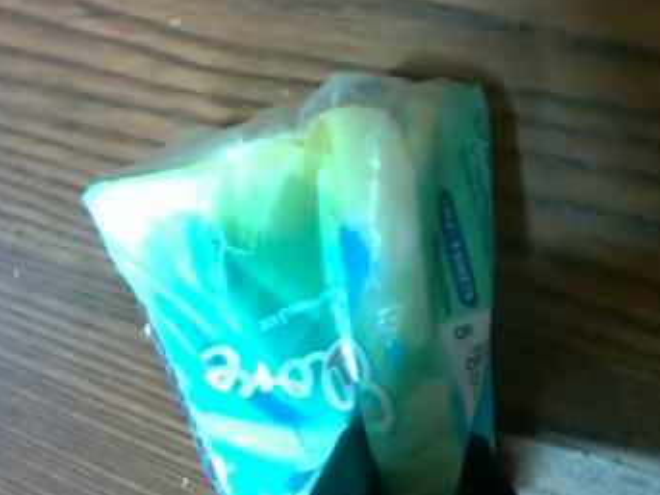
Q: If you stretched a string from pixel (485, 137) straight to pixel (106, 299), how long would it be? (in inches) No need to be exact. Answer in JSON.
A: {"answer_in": 4}
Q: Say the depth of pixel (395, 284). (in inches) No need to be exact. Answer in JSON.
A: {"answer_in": 3}
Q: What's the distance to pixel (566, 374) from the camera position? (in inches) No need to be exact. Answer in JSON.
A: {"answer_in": 4}
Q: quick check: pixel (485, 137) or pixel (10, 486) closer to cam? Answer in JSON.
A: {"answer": "pixel (485, 137)"}
